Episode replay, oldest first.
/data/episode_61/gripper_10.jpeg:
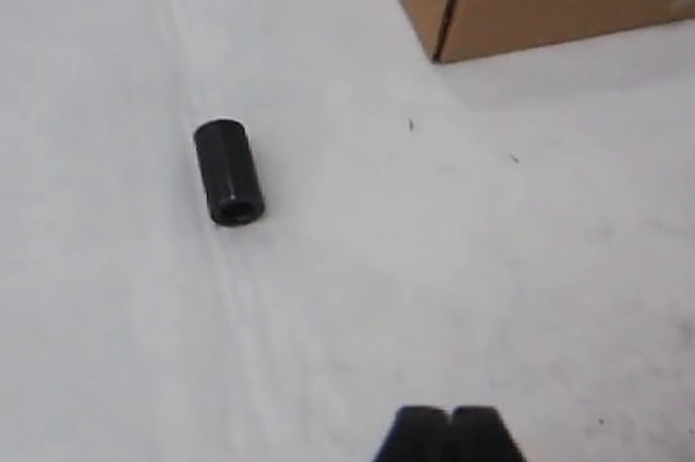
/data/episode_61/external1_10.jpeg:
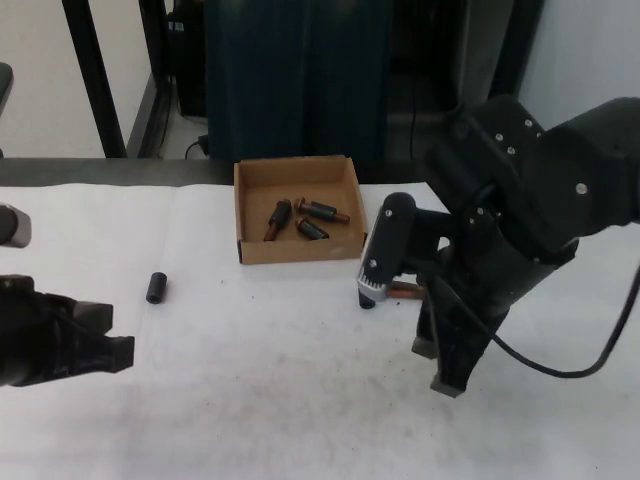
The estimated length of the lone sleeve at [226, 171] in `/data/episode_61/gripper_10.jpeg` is 36 millimetres.
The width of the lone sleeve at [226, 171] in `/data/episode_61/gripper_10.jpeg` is 17 millimetres.
